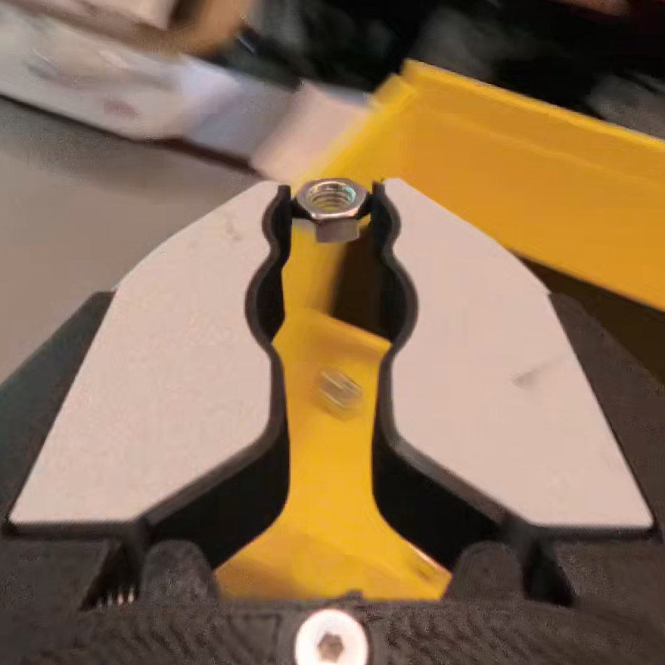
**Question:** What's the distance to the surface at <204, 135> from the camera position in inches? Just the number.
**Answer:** 17.6

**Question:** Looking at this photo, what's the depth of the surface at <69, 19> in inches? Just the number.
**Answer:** 12.9

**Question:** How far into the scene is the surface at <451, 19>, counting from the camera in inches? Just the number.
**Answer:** 73.3

